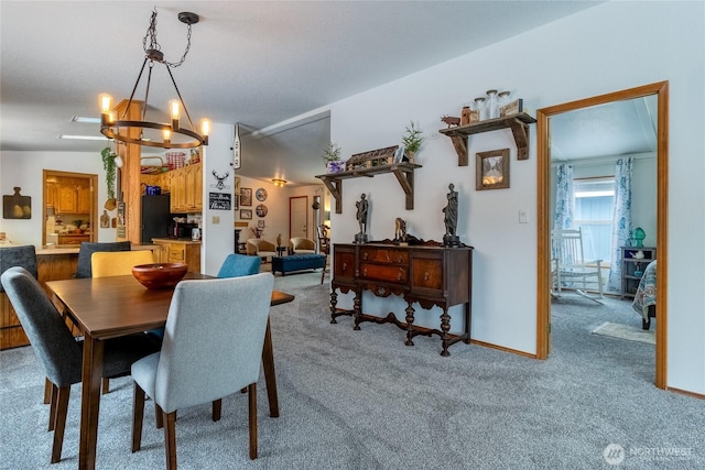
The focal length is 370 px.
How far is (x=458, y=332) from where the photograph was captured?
3404 millimetres

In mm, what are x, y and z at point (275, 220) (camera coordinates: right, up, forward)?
(-2329, 436, 11266)

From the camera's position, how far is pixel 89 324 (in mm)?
1368

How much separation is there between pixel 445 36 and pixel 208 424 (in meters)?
3.16

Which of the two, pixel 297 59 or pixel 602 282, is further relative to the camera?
pixel 602 282

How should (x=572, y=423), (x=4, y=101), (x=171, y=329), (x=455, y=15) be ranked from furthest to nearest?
(x=4, y=101) > (x=455, y=15) > (x=572, y=423) > (x=171, y=329)

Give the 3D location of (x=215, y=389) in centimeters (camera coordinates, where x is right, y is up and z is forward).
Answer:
(-56, -63, 150)

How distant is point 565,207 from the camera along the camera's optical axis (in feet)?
20.2

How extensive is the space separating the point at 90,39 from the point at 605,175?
6838mm

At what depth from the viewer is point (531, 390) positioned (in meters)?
2.33

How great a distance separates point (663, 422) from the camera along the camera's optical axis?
1944 millimetres

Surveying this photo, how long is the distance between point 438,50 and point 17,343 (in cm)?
439

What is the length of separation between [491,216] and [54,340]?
299cm

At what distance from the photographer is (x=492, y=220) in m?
3.15

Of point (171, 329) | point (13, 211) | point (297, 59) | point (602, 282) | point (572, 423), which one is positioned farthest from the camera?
point (13, 211)

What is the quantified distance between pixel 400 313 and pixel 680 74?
2.86 meters

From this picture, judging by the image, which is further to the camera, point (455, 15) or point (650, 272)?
point (650, 272)

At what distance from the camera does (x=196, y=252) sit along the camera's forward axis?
5250 millimetres

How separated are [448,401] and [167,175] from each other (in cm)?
600

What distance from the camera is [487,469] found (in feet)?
5.14

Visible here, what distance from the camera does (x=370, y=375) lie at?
255cm

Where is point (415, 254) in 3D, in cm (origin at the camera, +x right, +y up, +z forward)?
(54, -17, 317)

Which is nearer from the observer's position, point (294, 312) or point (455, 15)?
point (455, 15)
